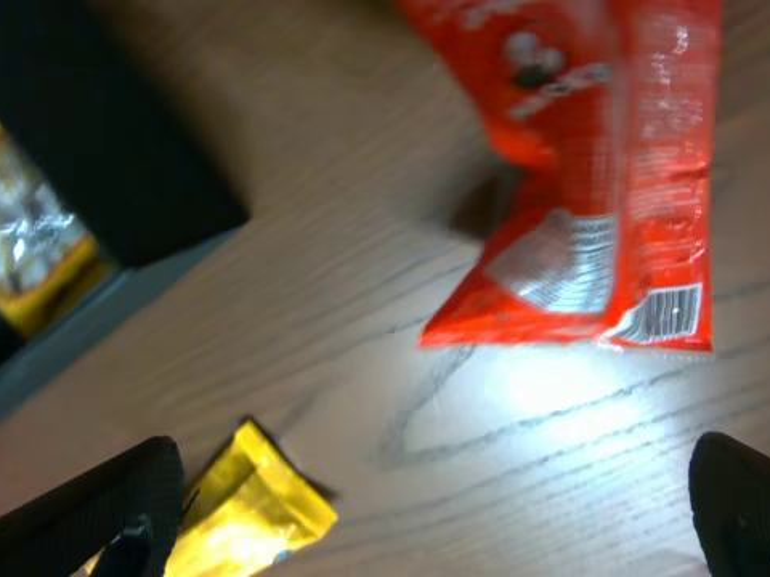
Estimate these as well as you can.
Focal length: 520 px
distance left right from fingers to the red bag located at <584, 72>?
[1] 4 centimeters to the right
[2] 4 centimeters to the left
[1]
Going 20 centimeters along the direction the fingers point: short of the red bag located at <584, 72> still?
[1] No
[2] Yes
[1]
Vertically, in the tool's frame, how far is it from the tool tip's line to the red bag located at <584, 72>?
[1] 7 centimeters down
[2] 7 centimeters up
[2]
